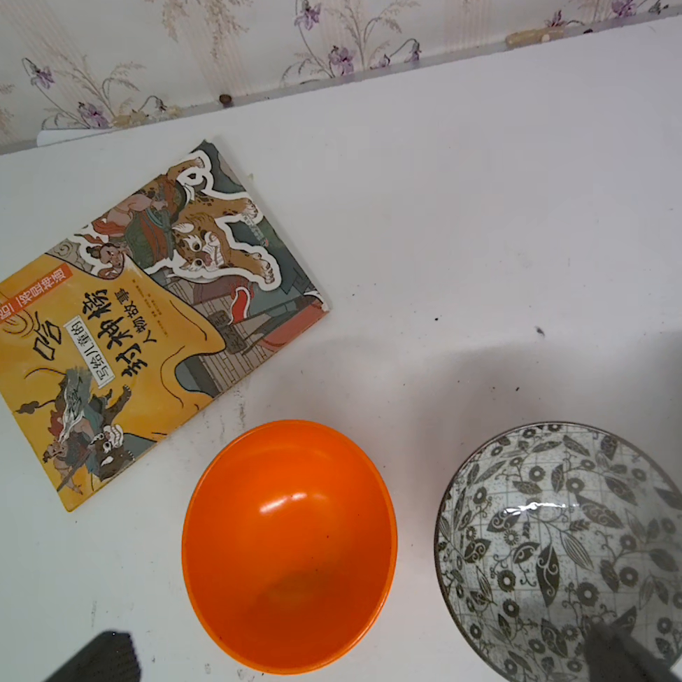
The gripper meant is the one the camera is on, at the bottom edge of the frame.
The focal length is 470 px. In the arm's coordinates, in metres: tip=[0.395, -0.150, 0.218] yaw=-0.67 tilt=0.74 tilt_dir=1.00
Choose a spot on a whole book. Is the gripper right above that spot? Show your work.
Whole book: pixel (141, 327)
Spot straight below the gripper: (387, 577)
Offset right in the picture ≈ -0.184 m
Offset up in the picture ≈ 0.155 m
Picture right, in the arm's axes = (cos(yaw), sin(yaw)) = (cos(-0.67), sin(-0.67)) = (0.784, -0.621)
Picture up, in the arm's axes = (-sin(yaw), cos(yaw)) = (0.621, 0.784)
Move = offset right × picture right + offset up × picture up = -0.184 × (0.784, -0.621) + 0.155 × (0.621, 0.784) = (-0.048, 0.236) m
Goal = tip + move = (0.395, -0.150) + (-0.048, 0.236) = (0.347, 0.086) m
Length of the move = √((-0.048)² + 0.236²) = 0.241 m
Lined up (within 0.02 m)? 0.241 ≥ 0.02, so no
